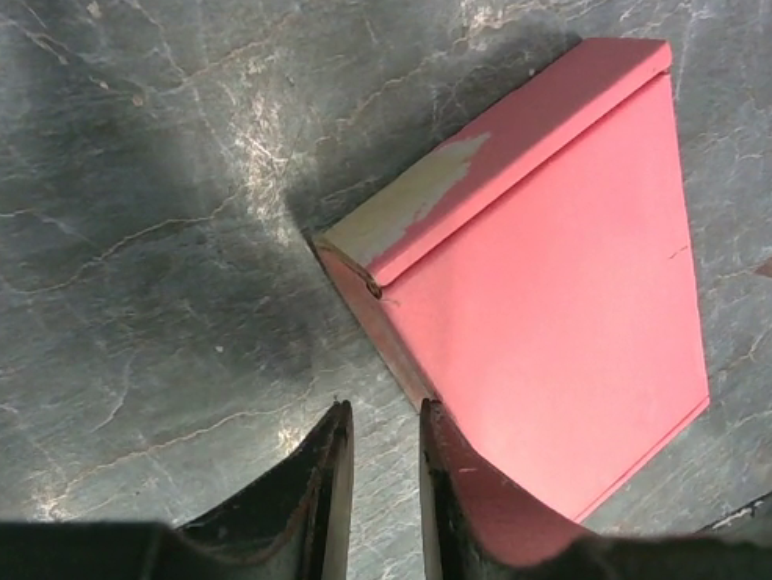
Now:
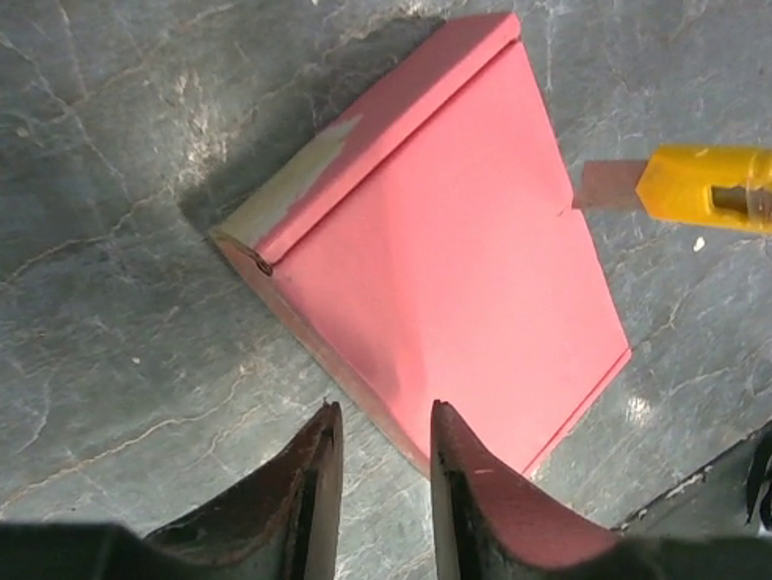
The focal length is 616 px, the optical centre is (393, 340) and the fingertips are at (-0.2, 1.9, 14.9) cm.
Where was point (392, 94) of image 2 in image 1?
[524, 116]
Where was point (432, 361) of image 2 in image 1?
[516, 393]
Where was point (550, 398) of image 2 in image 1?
[622, 438]
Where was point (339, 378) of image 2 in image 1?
[412, 392]
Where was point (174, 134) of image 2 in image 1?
[290, 115]
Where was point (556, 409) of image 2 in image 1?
[627, 451]
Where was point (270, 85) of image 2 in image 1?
[395, 71]
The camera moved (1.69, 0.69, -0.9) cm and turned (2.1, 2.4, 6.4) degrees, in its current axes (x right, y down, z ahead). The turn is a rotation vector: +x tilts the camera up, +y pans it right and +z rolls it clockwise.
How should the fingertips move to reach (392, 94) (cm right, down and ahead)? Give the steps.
Match in image 1: (524, 116)
Lens distortion: small
With the camera's turn undone = (524, 116) rotated by (-2.1, -2.4, -6.4) degrees = (472, 131)
Disparity in x = 472 - 392 = 80 px
Pixels from centre = 472 - 393 = 79 px
Depth = (focal length * move right - pixels from centre * move ahead) / disparity = (616 * 1.69 - 79 * (-0.9)) / 80 = (1041.04 - (-71.1)) / 80 = 1112.14 / 80 = 13.9 cm
Right of the camera = (x - centre x) * depth / focal length = (392 - 393) * 13.9 / 616 = 0.0 cm
Down from the camera = (y - centre y) * depth / focal length = (94 - 340) * 13.9 / 616 = -5.6 cm
From the fingertips = (right, down, depth) - fingertips = (0.0, -5.6, 13.9) - (-0.2, 1.9, 14.9) = (0.2, -7.5, -1.0) cm
Between the fingers? no
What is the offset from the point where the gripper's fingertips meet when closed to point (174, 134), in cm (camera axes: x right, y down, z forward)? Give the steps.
Match in image 1: (290, 115)
Lens distortion: small
With the camera's turn undone = (290, 115) rotated by (-2.1, -2.4, -6.4) degrees = (242, 153)
Disparity in x = 242 - 174 = 68 px
Pixels from centre = 242 - 393 = -151 px
Depth = (focal length * move right - pixels from centre * move ahead) / disparity = (616 * 1.69 - (-151) * (-0.9)) / 68 = (1041.04 - 135.9) / 68 = 905.14 / 68 = 13.3 cm
Right of the camera = (x - centre x) * depth / focal length = (174 - 393) * 13.3 / 616 = -4.7 cm
Down from the camera = (y - centre y) * depth / focal length = (134 - 340) * 13.3 / 616 = -4.4 cm
From the fingertips = (right, down, depth) - fingertips = (-4.7, -4.4, 13.3) - (-0.2, 1.9, 14.9) = (-4.5, -6.3, -1.6) cm
Between the fingers? no
